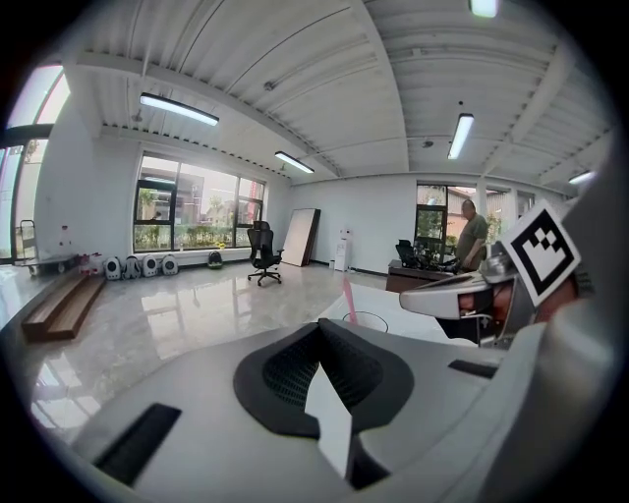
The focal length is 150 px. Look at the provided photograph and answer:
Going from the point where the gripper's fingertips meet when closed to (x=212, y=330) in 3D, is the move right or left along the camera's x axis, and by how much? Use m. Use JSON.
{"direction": "left", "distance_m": 0.985}

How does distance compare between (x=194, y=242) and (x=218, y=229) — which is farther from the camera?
(x=218, y=229)

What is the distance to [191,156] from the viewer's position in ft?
7.53

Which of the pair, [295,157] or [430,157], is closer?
[430,157]

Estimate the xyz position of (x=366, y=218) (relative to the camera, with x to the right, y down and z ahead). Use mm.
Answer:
(1268, -800, 3612)

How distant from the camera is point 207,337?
103.1cm

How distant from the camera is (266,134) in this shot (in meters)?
2.21

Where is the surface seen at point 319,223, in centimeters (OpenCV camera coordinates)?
(11.1, -77.9, 429.2)

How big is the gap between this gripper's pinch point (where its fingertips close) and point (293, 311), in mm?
1785

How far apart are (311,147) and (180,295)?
3396 mm

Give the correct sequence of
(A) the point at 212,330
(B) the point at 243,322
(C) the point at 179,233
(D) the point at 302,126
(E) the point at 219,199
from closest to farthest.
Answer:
(A) the point at 212,330 < (B) the point at 243,322 < (D) the point at 302,126 < (C) the point at 179,233 < (E) the point at 219,199

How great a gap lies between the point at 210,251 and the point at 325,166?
10.903 ft

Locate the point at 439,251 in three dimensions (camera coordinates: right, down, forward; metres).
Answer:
(2.911, 0.024, 2.902)

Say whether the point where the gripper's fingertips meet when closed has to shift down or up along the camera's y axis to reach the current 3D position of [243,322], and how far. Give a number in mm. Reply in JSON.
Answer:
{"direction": "down", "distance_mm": 710}

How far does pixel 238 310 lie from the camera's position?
1.56 meters

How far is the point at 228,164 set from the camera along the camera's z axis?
3.00 metres

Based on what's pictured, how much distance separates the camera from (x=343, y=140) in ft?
7.61

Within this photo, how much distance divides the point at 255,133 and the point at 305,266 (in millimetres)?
3218

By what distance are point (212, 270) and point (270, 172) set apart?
317.1 centimetres

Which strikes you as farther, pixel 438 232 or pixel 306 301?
pixel 438 232

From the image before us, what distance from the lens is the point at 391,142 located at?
210.7 cm

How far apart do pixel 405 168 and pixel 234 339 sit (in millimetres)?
4064

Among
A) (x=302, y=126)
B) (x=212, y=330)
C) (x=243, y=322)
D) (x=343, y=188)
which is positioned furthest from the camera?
(x=343, y=188)

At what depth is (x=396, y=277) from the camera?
47.38 inches

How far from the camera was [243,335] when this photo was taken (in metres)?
1.18

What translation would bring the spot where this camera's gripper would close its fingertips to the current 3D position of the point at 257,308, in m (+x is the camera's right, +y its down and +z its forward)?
(-0.720, 0.671, 1.569)

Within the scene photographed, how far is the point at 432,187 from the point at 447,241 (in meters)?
1.32
